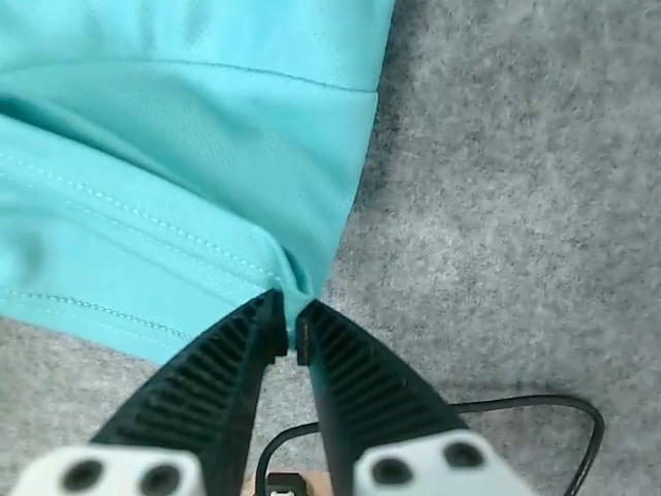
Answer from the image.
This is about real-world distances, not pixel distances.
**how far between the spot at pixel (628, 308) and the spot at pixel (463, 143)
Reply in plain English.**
About 8.5 cm apart.

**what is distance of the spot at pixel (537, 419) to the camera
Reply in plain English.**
Estimated at 18.3 cm.

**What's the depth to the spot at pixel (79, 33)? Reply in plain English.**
13.6 cm from the camera.

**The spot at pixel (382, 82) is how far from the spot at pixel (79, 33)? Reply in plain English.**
I'd say 8.9 cm.

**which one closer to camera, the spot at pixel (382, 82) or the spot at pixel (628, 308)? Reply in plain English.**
That would be the spot at pixel (382, 82).

